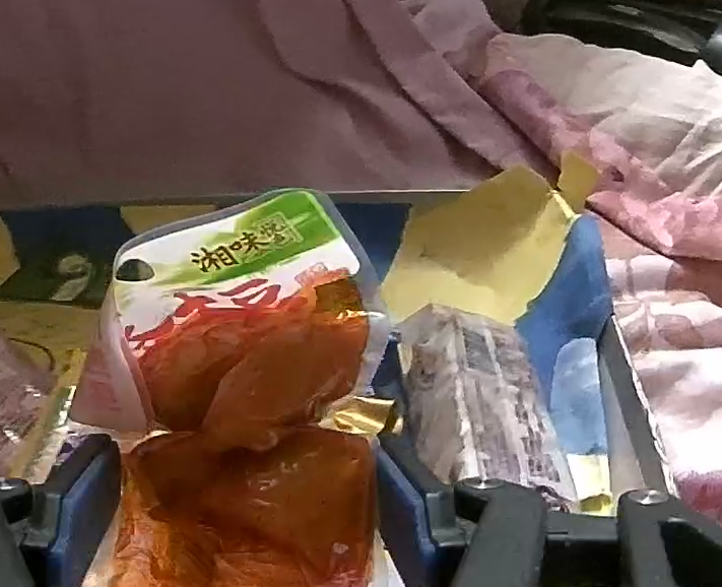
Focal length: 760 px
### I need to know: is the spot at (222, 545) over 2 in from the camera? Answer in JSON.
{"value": true}

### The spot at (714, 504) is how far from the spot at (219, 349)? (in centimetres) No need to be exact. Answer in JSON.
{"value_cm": 20}

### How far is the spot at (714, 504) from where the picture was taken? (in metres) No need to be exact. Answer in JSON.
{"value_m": 0.24}

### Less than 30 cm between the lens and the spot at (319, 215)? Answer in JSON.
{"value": true}

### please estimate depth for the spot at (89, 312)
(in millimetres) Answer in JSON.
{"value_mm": 355}

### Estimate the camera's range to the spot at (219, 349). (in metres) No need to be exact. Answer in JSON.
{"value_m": 0.13}

